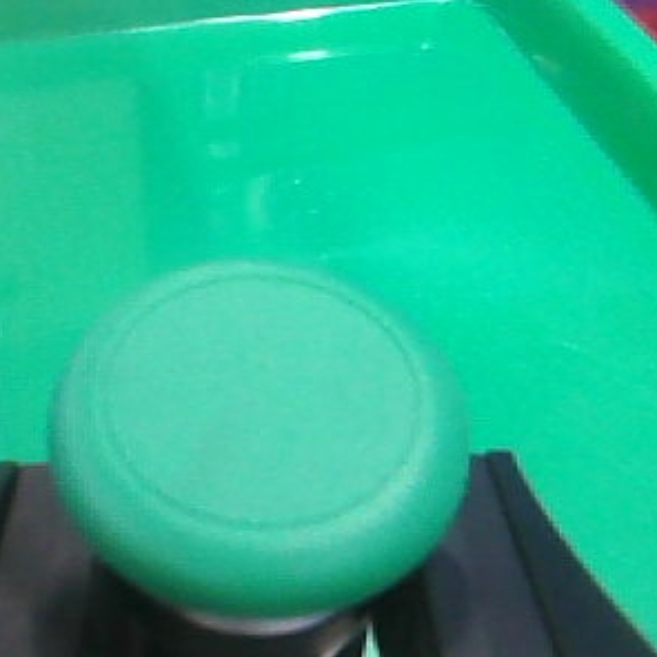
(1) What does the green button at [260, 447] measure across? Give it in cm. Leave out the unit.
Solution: 3.3
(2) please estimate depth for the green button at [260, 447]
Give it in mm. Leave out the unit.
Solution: 85
